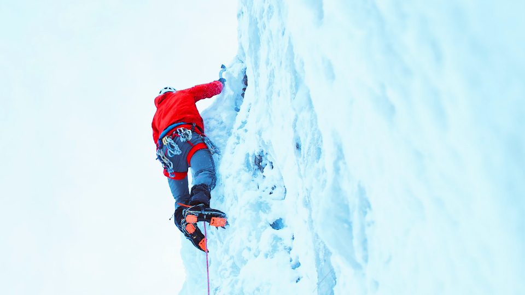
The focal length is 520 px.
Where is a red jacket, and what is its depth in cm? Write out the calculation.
Position in the image: (181, 106)
Opposite edges: (151, 125), (221, 83)
Apparent size = sqrt((221 - 151)^2 + (125 - 83)^2) = 82 px
Actual size ≈ 71.0 cm
Depth = focal length * actual size / apparent size = 520 * 71.0 / 82 = 450.2 cm
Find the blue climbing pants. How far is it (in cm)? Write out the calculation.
Position in the image: (198, 175)
Opposite edges: (175, 207), (211, 154)
Apparent size = sqrt((211 - 175)^2 + (207 - 154)^2) = 64 px
Actual size ≈ 50.8 cm
Depth = focal length * actual size / apparent size = 520 * 50.8 / 64 = 412.8 cm
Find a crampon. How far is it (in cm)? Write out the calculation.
Position in the image: (205, 216)
Opposite edges: (182, 211), (227, 220)
Apparent size = sqrt((227 - 182)^2 + (220 - 211)^2) = 46 px
Actual size ≈ 32.4 cm
Depth = focal length * actual size / apparent size = 520 * 32.4 / 46 = 366.3 cm
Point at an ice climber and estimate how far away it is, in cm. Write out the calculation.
Position in the image: (186, 154)
Opposite edges: (179, 90), (200, 249)
Apparent size = sqrt((200 - 179)^2 + (249 - 90)^2) = 160 px
Actual size ≈ 129.6 cm
Depth = focal length * actual size / apparent size = 520 * 129.6 / 160 = 421.2 cm
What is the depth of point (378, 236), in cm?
224.8
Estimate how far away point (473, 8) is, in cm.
185.9
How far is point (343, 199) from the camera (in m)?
2.399
